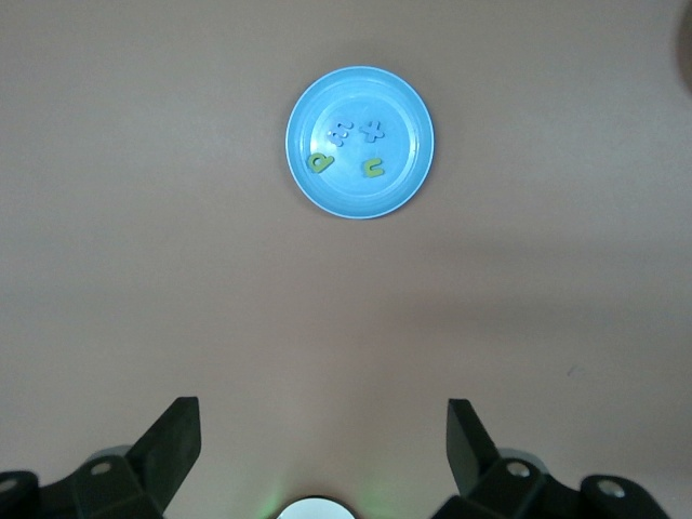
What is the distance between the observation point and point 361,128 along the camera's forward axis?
1.891 feet

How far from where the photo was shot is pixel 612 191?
588mm

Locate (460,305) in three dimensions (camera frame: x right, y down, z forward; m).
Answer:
(0.165, 0.062, 0.626)

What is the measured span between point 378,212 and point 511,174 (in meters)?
0.196

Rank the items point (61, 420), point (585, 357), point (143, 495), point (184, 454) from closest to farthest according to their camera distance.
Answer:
point (143, 495), point (184, 454), point (585, 357), point (61, 420)

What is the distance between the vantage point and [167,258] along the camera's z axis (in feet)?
2.060

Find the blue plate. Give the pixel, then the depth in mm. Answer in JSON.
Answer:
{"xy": [362, 201], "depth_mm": 593}

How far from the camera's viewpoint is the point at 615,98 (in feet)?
1.850

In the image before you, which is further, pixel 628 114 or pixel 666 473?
pixel 666 473

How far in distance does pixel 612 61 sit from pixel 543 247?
26.1 cm

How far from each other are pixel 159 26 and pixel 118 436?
634 millimetres

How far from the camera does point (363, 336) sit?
2.103 ft

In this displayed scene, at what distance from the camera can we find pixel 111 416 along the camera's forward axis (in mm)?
682

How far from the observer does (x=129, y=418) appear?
0.681 metres

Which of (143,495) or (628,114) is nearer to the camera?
(143,495)

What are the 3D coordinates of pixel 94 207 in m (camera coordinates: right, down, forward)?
(-0.378, -0.085, 0.617)

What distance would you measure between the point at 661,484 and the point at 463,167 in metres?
0.604

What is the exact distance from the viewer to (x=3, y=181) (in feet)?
2.013
